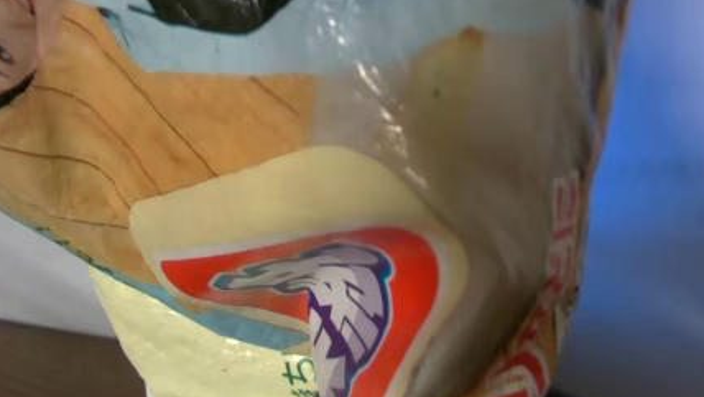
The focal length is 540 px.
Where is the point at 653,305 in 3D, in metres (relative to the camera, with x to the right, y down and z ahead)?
(0.101, 0.036, 0.170)

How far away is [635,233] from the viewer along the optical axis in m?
0.15

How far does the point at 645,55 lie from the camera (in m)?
0.12

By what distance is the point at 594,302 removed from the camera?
179 millimetres

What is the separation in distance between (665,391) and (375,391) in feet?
0.64

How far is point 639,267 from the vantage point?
16.1cm

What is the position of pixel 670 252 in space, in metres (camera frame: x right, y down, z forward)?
(0.096, 0.016, 0.152)

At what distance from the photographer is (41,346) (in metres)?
0.39

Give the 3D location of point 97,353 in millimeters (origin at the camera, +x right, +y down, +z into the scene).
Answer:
(-165, 101, 362)

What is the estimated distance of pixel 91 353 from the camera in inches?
14.31

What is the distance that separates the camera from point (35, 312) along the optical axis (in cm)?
38.2

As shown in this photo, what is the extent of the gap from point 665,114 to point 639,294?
0.07 meters

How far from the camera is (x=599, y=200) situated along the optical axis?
0.487 feet

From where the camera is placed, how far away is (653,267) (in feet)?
0.52

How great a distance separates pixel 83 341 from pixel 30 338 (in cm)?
5.1
